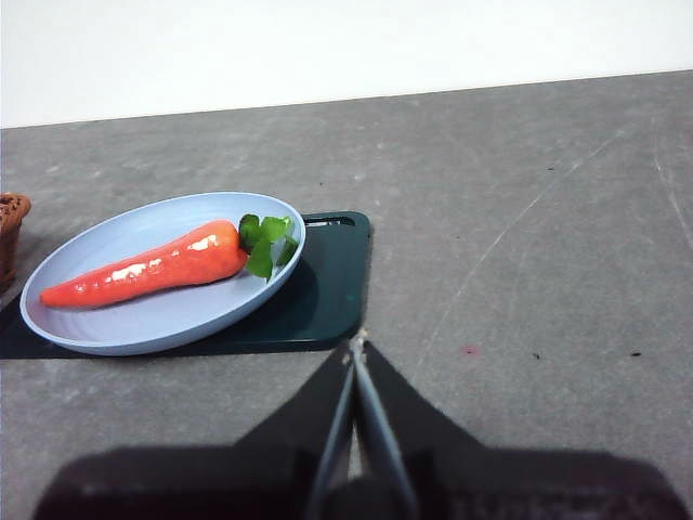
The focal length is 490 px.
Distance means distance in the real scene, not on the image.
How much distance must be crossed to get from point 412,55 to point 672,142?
1.149 feet

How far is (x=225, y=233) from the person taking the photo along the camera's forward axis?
0.340 m

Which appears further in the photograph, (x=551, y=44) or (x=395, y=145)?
(x=551, y=44)

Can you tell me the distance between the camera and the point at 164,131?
0.700m

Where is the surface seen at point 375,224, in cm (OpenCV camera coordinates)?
(1.7, -2.9, 41.5)

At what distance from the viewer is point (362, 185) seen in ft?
1.576

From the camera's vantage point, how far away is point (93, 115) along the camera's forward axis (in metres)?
0.783

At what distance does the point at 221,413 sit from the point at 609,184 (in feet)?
1.187

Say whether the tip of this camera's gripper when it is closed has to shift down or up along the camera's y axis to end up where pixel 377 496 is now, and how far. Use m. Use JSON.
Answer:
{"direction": "down", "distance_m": 0.017}

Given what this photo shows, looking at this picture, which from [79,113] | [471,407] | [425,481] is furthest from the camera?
[79,113]

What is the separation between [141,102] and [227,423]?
0.654 metres

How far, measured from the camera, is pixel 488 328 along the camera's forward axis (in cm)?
29.7

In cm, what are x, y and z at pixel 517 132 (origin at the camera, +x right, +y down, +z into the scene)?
(18.0, -14.0, 54.4)

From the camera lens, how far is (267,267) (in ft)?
1.049

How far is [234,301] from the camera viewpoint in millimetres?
334

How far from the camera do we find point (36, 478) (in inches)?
9.70

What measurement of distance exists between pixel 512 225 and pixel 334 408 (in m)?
0.327

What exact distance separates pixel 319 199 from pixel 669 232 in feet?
0.939

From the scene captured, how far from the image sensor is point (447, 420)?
8.9 centimetres

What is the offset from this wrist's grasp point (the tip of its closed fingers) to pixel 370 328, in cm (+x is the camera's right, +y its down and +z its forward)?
(0.9, 1.5, 18.7)

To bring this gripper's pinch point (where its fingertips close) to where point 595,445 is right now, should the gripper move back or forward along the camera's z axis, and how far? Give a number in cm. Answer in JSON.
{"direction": "forward", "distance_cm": 10.4}

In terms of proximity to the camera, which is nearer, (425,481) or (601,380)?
(425,481)

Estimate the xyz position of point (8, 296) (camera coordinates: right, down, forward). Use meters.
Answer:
(-0.275, 0.030, 0.389)

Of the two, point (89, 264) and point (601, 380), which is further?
point (89, 264)

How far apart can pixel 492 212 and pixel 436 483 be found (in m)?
0.374

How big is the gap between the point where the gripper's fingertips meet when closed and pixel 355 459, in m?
0.130

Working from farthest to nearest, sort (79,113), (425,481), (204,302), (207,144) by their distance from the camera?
(79,113), (207,144), (204,302), (425,481)
